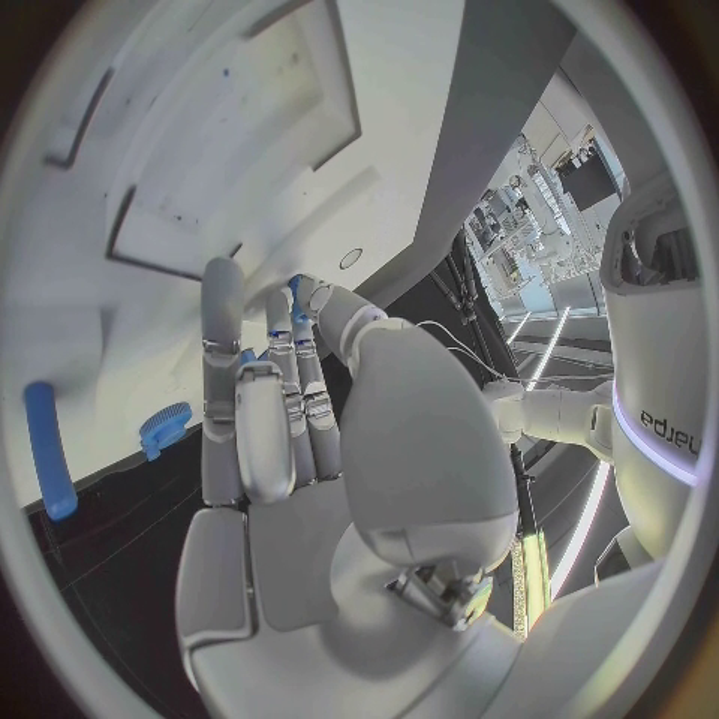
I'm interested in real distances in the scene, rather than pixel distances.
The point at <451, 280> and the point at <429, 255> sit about 36.0 cm from each other.
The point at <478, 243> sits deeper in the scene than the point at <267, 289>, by 248.5 cm.
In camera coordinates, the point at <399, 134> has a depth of 7.3 cm.
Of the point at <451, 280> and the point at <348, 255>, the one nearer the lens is the point at <348, 255>.
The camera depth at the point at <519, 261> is 243.1 cm.
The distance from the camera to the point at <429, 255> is 38.3 cm.
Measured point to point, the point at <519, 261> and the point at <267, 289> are 376.5 cm apart.
